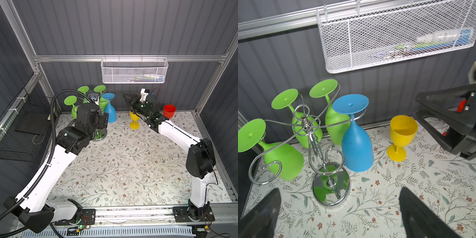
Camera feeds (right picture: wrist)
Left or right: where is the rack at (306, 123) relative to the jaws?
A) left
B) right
A
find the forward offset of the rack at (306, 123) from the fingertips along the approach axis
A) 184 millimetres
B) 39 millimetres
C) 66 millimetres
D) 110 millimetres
A
